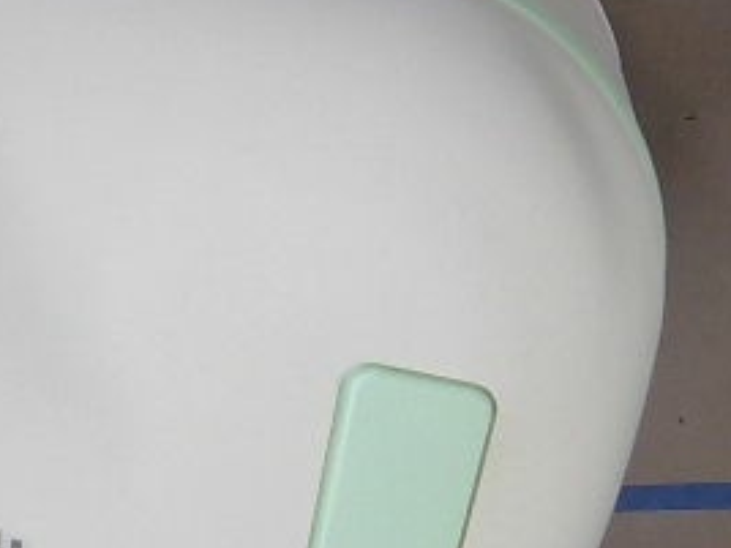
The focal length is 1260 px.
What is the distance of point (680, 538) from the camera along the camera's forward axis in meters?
0.425

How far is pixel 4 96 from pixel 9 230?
22 mm

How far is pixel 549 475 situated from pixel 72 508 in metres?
0.085

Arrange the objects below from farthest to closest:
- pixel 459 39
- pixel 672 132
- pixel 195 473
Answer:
pixel 672 132 > pixel 195 473 > pixel 459 39

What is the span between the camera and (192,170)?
0.660 ft

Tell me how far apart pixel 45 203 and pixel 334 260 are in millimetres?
49

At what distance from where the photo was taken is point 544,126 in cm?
20.1

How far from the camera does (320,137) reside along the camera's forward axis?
0.648ft

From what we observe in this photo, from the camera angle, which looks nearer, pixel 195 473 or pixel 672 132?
pixel 195 473

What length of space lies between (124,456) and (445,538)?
0.058m

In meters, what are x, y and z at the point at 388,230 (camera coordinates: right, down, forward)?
(0.004, -0.007, 0.200)

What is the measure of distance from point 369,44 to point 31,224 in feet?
0.208

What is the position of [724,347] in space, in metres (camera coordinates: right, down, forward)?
(0.113, 0.023, 0.396)

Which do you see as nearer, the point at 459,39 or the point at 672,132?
the point at 459,39

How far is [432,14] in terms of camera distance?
200mm

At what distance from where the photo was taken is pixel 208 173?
201mm

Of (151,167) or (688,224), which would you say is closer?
(151,167)

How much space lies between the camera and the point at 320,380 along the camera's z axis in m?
0.210

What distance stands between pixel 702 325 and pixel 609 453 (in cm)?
18.5

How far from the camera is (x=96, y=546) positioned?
0.230m

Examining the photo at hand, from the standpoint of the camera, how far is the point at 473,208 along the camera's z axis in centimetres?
19.9

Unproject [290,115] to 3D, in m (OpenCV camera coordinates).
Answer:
(-0.012, -0.025, 0.197)

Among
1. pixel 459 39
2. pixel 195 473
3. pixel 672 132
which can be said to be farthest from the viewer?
pixel 672 132
